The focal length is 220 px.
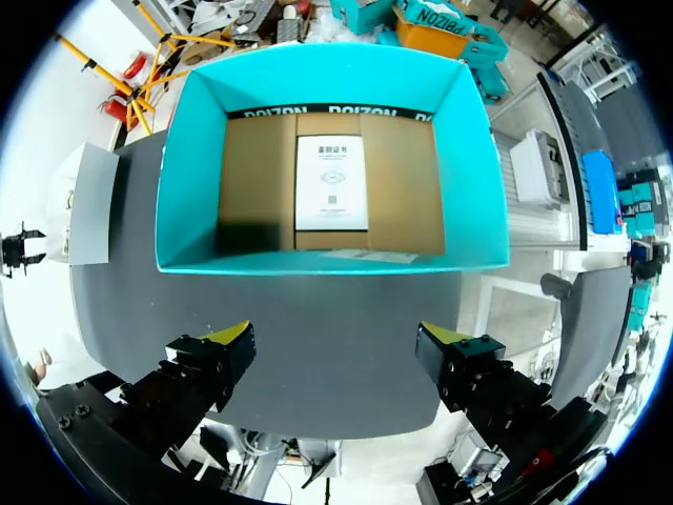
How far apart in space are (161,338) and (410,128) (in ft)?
2.180

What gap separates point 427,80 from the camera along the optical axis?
0.244m

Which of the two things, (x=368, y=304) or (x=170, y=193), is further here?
(x=368, y=304)

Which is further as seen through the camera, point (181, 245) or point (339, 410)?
point (339, 410)

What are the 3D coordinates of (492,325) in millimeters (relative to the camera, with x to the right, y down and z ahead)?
(927, 453, 1043)

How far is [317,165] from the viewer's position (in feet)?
1.134

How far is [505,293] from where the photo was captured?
3.412ft

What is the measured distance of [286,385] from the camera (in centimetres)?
35.2

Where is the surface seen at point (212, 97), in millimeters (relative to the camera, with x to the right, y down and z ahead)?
(-208, -253, 260)

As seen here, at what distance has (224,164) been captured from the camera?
1.113ft

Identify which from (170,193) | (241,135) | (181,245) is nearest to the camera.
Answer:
(170,193)

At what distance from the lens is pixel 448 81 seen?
23.6 centimetres

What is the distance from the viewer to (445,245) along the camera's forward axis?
34.6 centimetres

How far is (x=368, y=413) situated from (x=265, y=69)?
0.625m

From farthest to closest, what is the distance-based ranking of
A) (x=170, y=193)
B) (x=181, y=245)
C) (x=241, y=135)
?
(x=241, y=135) → (x=181, y=245) → (x=170, y=193)

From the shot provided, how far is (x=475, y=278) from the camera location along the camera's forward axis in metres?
1.044

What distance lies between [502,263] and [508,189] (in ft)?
4.010

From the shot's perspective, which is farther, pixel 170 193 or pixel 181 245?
pixel 181 245

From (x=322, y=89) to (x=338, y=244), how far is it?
0.253 metres

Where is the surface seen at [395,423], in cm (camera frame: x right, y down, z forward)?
(12.4, 37.3, 35.9)

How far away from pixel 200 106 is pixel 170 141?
3.59 inches

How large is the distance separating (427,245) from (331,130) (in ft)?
0.830

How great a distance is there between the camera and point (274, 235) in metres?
0.346
